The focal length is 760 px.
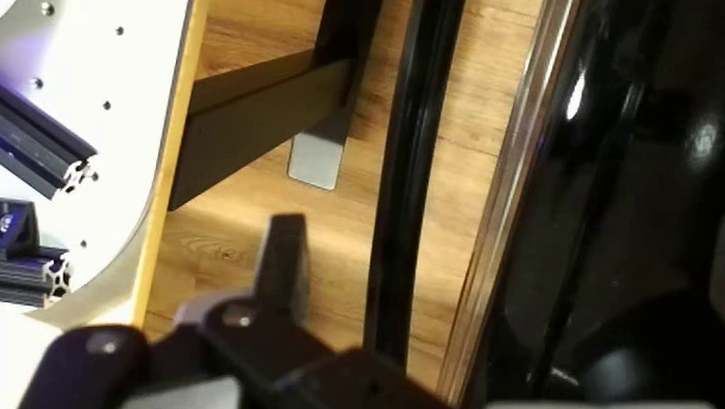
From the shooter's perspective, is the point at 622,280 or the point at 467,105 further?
the point at 467,105

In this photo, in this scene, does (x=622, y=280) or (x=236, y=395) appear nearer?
(x=236, y=395)

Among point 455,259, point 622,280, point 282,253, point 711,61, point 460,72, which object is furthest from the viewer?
point 455,259

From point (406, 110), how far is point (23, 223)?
0.224 meters

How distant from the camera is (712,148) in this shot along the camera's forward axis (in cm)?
24.9

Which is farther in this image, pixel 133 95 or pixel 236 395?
pixel 133 95

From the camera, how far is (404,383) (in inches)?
3.69

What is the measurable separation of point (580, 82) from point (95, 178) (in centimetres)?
27.2

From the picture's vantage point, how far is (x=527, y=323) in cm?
27.5

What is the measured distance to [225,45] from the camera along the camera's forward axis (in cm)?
122.6

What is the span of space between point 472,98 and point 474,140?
0.212ft

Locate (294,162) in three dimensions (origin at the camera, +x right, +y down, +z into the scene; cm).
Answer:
(-10.5, -6.6, 116.8)

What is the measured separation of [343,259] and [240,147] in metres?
0.584

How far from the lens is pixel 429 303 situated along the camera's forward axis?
126.1 cm

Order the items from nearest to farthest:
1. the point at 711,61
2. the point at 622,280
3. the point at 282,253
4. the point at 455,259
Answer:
1. the point at 282,253
2. the point at 711,61
3. the point at 622,280
4. the point at 455,259

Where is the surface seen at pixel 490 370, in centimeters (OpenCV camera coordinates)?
(4.8, 6.1, 28.3)

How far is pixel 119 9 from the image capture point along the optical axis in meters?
0.384

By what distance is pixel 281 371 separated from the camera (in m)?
0.100

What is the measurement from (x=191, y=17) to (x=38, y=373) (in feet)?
1.018

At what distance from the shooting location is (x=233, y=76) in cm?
72.6

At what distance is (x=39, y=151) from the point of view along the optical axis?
388 millimetres

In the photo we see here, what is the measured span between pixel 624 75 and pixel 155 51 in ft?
0.785

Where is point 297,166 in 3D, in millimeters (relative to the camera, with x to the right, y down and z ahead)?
(-101, -60, 1176)
